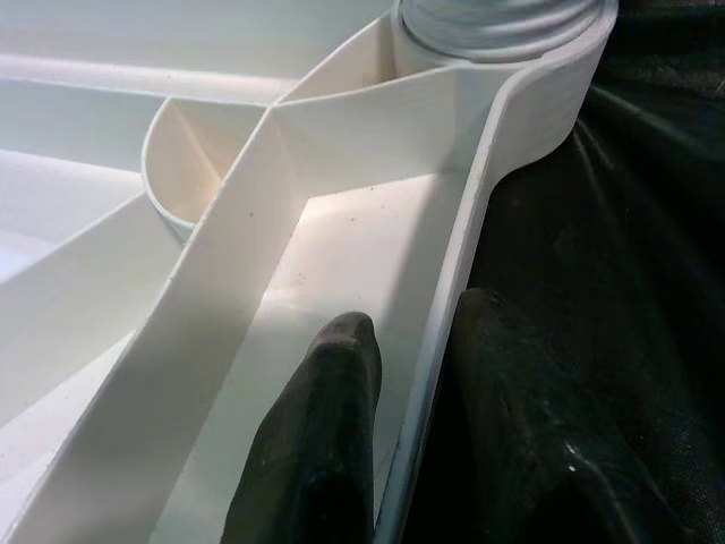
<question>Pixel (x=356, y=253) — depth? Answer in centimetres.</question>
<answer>14.6 centimetres</answer>
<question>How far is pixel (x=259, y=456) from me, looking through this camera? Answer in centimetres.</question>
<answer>6.3 centimetres</answer>
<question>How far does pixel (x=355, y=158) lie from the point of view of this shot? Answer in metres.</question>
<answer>0.145 metres</answer>
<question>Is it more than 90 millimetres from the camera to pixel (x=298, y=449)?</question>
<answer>no</answer>
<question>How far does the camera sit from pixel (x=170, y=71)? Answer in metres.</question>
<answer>0.202 metres</answer>
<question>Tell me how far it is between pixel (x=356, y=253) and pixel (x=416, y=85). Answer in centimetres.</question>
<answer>5.3 centimetres</answer>
